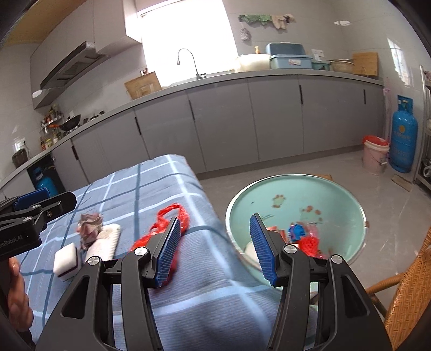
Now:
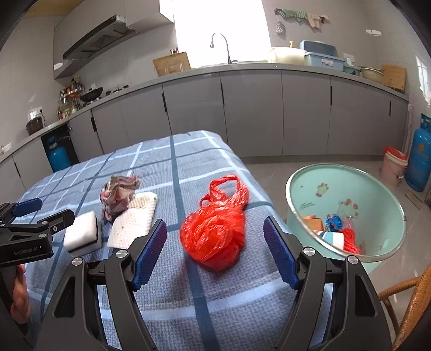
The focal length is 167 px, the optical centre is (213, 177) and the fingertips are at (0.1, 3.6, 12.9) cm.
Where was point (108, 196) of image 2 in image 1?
[80, 231]
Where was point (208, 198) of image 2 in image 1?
[157, 226]
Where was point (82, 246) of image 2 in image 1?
[67, 271]
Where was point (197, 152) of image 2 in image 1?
[157, 180]
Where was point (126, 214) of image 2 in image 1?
[95, 244]
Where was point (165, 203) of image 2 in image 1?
[127, 232]
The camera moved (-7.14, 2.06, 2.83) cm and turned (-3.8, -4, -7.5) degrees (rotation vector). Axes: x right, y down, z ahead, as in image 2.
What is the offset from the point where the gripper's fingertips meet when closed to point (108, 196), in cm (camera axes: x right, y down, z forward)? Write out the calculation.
Match in image 1: (80, 231)
Lens distortion: too large to triangulate
Depth by eye ≈ 18.5 cm
Right of the camera ≈ -13.6 cm
Down from the camera ≈ 2.5 cm
Offset = (right, down, depth) − fingertips = (-13.6, 2.5, 18.5) − (0.1, 3.6, 12.9) = (-13.7, -1.1, 5.6) cm
Between the fingers? no
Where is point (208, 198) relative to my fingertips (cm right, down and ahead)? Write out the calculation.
Match in image 1: (157, 226)
Lens distortion: too large to triangulate
Depth by eye ≈ 21.4 cm
Right of the camera = (x − centre x) × depth ÷ focal length = (208 − 213) × 21.4 ÷ 167 = -0.6 cm
Down from the camera = (y − centre y) × depth ÷ focal length = (198 − 177) × 21.4 ÷ 167 = 2.7 cm
Offset = (right, down, depth) − fingertips = (-0.6, 2.7, 21.4) − (0.1, 3.6, 12.9) = (-0.7, -0.9, 8.5) cm
Between the fingers? no
